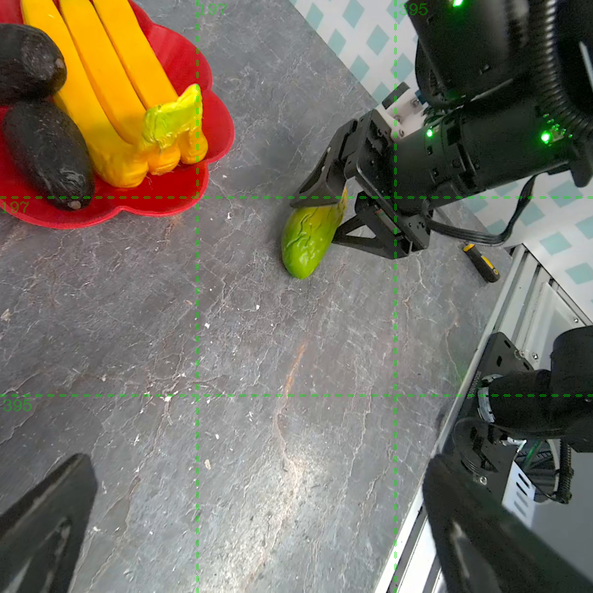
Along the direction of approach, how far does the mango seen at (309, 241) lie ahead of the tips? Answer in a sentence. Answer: The gripper's remaining advance to be level with the mango seen at (309, 241) is 25.0 centimetres.
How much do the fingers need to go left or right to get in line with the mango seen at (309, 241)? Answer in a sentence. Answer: Measured sideways from the fingers, the position of the mango seen at (309, 241) is 5.6 centimetres right.
